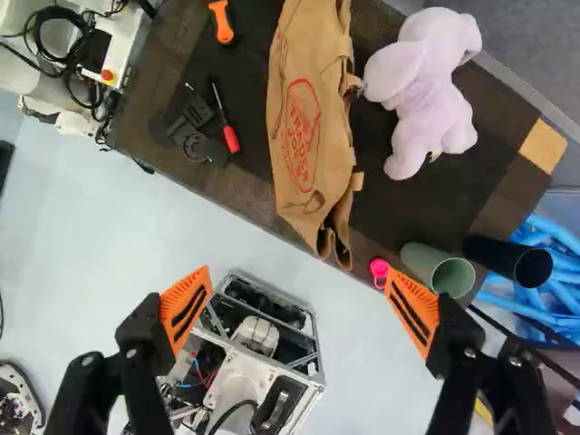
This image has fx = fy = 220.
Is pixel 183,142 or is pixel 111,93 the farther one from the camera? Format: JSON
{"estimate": "pixel 111,93"}

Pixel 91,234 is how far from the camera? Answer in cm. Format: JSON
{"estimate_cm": 125.7}

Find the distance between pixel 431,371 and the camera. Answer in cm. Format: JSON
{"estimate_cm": 11.9}

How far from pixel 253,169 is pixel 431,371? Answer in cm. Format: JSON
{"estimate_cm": 53.7}

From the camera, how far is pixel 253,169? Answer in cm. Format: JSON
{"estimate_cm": 56.5}

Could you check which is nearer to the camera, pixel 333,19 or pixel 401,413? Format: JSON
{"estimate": "pixel 333,19"}

